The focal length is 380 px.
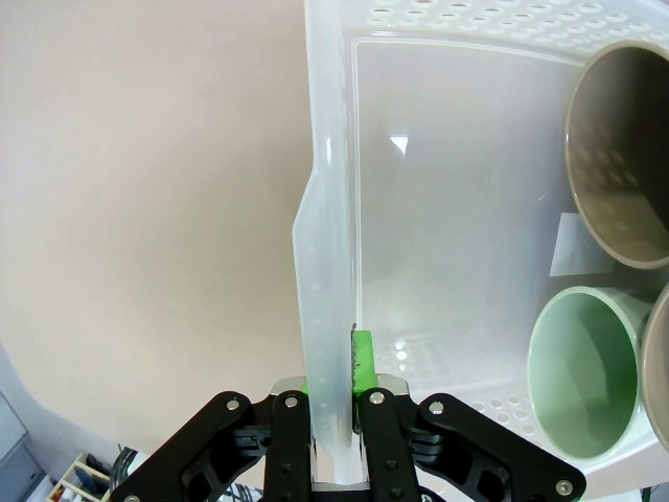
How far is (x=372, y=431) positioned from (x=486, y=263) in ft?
0.498

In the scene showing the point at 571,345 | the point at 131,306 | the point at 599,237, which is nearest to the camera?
the point at 599,237

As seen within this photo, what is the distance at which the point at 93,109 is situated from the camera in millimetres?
225

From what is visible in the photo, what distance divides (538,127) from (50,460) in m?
4.774

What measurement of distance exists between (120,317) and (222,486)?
266 mm

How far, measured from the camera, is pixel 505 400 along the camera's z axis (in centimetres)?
23.7

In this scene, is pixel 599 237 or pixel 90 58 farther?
pixel 90 58

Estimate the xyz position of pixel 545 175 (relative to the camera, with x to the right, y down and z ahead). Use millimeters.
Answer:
(121, -46, 191)

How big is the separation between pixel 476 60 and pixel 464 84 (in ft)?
0.050

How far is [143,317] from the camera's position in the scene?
0.969 feet

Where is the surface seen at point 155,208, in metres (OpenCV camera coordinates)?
(-0.128, -0.034, 0.248)

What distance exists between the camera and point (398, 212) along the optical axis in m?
0.208

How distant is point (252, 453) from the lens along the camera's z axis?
0.103 metres

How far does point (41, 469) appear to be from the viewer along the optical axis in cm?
313.0

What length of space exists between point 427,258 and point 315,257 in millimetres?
127

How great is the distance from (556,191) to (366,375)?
0.159 m

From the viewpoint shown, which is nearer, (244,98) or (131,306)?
(244,98)

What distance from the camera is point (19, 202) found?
27.9cm

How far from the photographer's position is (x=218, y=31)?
19.0 centimetres

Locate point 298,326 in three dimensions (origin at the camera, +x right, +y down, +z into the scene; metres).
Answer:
(-0.025, 0.050, 0.264)

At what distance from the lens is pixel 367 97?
0.185 metres

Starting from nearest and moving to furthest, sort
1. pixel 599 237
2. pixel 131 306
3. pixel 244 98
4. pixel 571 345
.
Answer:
1. pixel 599 237
2. pixel 571 345
3. pixel 244 98
4. pixel 131 306

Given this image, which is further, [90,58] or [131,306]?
[131,306]
